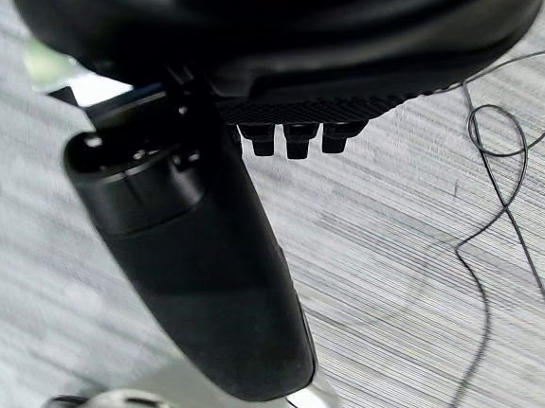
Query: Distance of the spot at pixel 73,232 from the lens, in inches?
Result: ~25.0 in
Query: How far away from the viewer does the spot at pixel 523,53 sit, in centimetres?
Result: ~63.1 cm
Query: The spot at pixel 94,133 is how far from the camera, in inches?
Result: ~2.1 in
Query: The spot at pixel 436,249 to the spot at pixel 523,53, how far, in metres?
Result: ~0.483 m
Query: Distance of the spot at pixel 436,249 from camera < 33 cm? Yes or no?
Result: no
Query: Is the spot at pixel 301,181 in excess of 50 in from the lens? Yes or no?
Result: no
